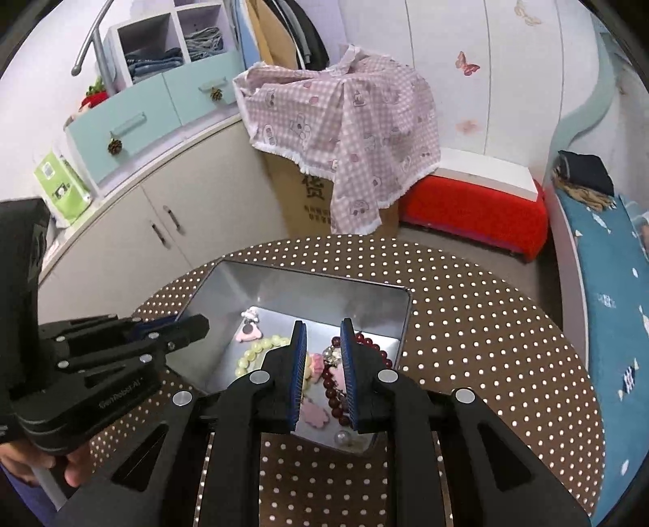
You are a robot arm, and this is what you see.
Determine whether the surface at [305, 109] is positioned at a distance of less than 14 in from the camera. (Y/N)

N

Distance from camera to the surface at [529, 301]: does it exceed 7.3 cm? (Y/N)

Y

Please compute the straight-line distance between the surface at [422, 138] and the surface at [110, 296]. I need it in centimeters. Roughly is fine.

About 134 cm

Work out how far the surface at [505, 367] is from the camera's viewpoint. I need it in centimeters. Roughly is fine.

About 14 cm

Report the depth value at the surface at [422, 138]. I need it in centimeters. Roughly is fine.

About 94 cm

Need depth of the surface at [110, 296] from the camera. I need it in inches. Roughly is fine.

About 23 in

